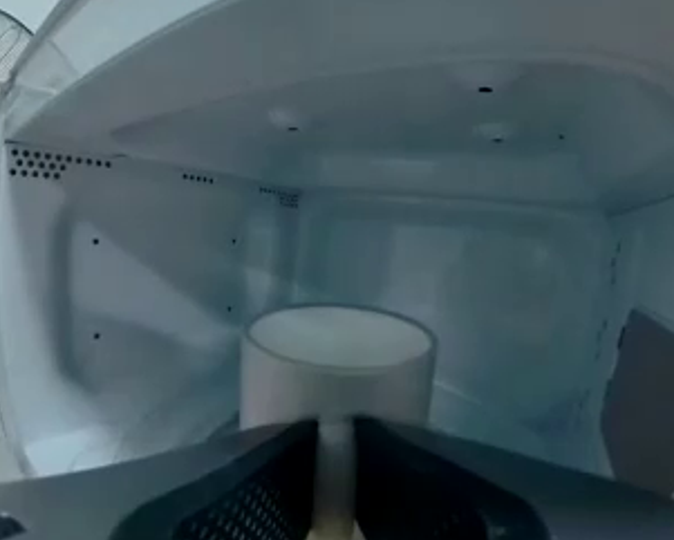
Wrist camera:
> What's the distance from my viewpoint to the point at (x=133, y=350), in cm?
22.3cm
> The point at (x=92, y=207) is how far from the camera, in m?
0.178m
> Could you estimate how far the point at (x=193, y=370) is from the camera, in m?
0.270m
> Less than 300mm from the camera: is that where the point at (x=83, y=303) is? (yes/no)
Yes
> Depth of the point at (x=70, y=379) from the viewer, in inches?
7.0in
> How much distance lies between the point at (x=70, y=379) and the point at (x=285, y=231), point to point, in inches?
9.1in
